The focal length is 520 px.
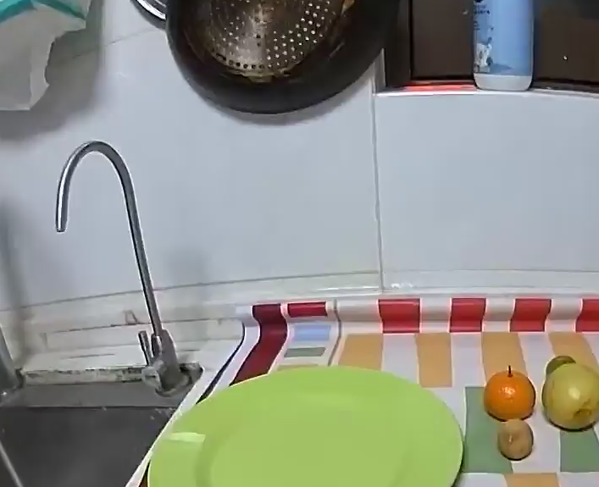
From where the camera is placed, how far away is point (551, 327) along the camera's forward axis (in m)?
0.485

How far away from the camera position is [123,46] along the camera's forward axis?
1.774 ft

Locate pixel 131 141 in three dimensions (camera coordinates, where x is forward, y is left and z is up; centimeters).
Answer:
(56.8, 19.3, 12.2)

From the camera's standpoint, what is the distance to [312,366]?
0.491 meters

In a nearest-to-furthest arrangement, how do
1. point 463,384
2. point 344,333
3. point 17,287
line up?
point 463,384
point 344,333
point 17,287

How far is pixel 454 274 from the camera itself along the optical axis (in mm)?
524

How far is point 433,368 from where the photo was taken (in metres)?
0.451

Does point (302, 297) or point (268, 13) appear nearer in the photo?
point (268, 13)

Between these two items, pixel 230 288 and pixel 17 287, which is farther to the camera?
pixel 17 287

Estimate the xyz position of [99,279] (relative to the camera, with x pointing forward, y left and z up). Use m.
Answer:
(0.629, 0.254, -0.030)

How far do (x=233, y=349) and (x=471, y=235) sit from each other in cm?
27.7

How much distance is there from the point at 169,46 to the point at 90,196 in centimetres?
19.6

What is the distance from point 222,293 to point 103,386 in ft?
0.569

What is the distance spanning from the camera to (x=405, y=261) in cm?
53.3

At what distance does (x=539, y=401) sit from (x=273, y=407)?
0.217 m

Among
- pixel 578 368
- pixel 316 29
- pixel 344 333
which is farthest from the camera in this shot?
pixel 344 333

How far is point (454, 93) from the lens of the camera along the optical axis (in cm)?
47.7

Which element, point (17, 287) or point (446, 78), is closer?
point (446, 78)

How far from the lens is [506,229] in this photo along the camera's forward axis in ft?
1.633

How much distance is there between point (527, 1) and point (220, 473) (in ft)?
1.624

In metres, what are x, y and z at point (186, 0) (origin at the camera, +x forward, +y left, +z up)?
(0.467, 0.122, 0.241)

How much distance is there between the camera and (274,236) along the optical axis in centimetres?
56.0

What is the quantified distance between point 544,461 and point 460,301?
21.9 centimetres
